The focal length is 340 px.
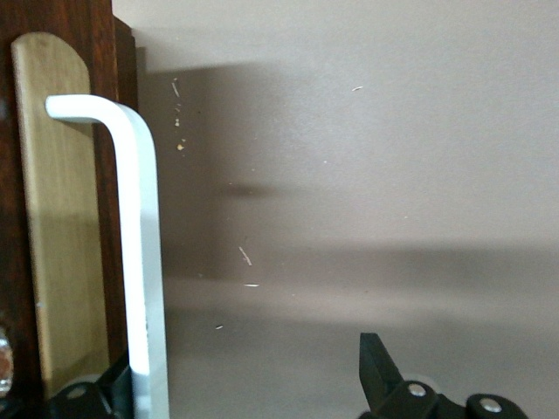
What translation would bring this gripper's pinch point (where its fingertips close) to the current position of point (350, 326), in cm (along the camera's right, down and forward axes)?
(6.2, 2.3, 9.0)

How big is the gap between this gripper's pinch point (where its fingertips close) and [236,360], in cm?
13.1

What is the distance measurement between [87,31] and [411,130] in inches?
7.59

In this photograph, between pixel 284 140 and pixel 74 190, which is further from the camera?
pixel 284 140

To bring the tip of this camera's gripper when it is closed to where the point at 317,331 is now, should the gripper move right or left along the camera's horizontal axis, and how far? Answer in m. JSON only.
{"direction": "right", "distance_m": 0.038}

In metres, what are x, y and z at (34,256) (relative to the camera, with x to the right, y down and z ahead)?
(-0.087, 0.015, 0.118)

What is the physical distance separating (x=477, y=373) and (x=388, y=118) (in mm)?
191

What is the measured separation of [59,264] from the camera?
0.414ft

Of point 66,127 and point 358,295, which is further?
point 358,295

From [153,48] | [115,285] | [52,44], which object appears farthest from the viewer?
[153,48]

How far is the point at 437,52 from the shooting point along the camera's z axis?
22.0 cm

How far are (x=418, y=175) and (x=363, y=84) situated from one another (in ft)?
0.242

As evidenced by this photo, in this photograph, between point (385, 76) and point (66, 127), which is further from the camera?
point (385, 76)

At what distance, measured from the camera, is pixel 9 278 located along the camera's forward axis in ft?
0.373

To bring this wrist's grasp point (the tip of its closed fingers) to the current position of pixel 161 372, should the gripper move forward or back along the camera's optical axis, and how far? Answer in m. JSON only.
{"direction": "back", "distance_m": 0.039}

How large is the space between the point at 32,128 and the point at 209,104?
0.153 metres

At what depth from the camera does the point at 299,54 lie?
239 millimetres

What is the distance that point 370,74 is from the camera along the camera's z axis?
231 mm

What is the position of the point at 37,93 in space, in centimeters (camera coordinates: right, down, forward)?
(-8.7, -4.3, 11.9)

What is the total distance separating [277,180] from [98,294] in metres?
0.146

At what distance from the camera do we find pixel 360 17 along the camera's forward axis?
22.7 cm

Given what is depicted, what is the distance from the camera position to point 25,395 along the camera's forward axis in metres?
0.118

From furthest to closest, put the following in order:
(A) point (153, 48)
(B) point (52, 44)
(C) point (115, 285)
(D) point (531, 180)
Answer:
(A) point (153, 48), (D) point (531, 180), (C) point (115, 285), (B) point (52, 44)

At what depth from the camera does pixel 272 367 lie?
272 millimetres

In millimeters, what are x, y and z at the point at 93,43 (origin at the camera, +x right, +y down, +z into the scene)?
(-82, -73, 145)

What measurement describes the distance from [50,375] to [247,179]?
0.170 metres

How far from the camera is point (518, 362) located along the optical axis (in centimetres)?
23.3
